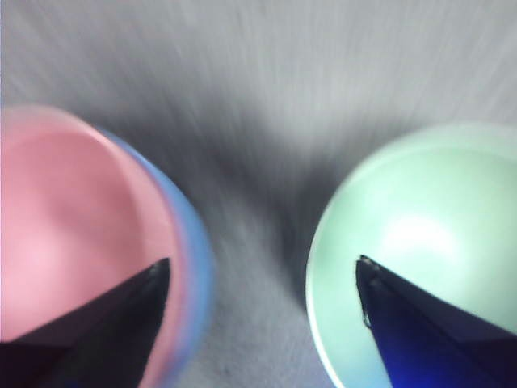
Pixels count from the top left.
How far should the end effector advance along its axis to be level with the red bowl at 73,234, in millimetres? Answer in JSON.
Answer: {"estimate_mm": 97}
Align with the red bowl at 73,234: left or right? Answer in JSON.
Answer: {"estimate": "left"}
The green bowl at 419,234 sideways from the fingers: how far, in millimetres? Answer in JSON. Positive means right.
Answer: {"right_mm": 101}
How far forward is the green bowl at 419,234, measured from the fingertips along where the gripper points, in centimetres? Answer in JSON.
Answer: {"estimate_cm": 10.0}
